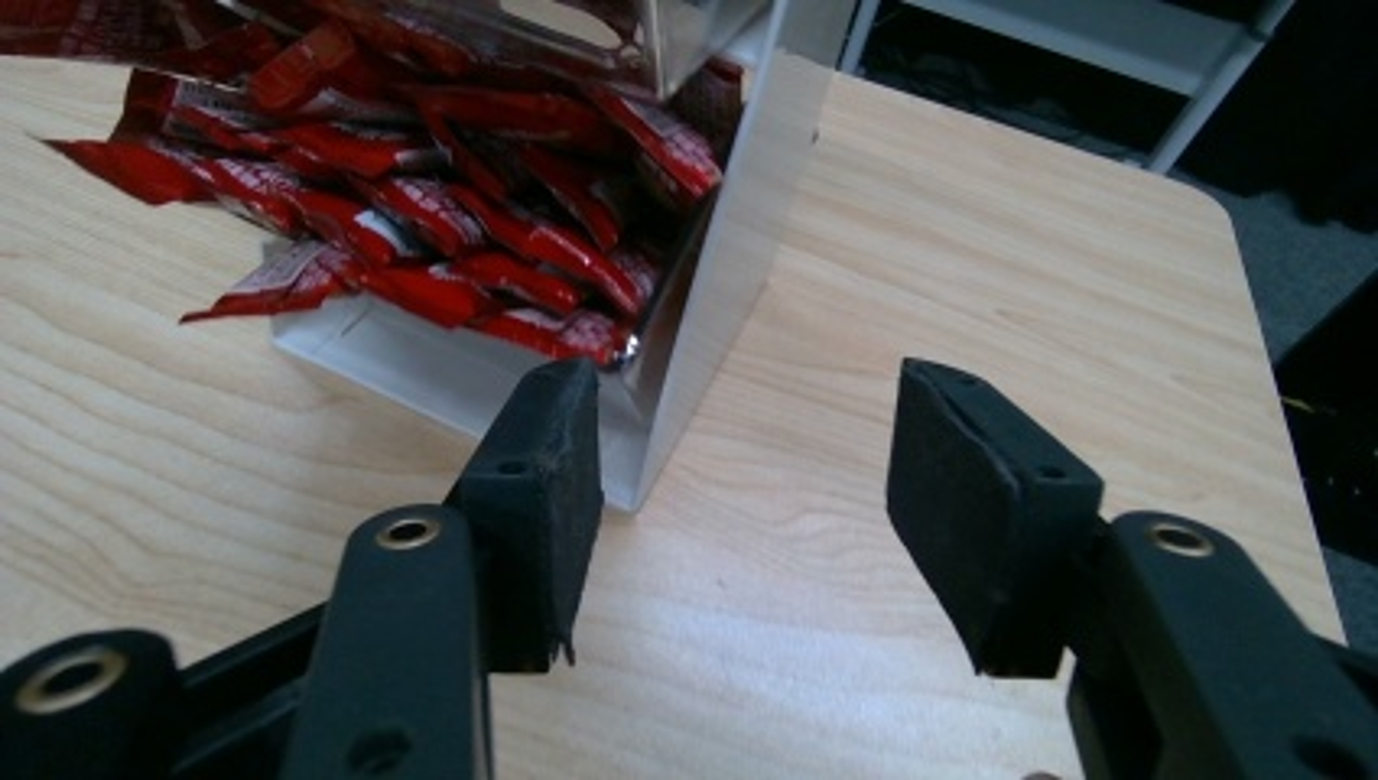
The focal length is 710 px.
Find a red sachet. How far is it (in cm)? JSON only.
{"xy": [528, 235], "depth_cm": 14.2}
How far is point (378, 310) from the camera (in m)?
0.248
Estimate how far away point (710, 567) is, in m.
0.207
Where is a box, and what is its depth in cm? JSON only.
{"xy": [446, 372], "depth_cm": 23.5}
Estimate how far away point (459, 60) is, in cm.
11.8
